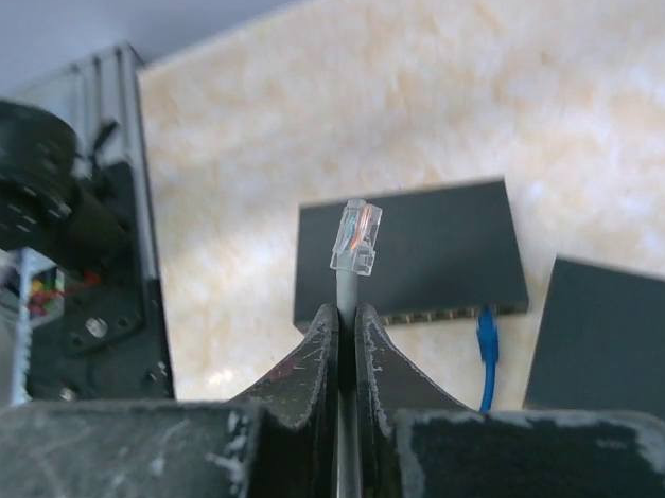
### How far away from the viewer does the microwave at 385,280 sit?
There isn't a microwave in this view.

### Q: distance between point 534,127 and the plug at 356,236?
Somewhere around 30.2 cm.

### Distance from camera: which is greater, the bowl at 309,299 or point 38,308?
I can't spot any bowl.

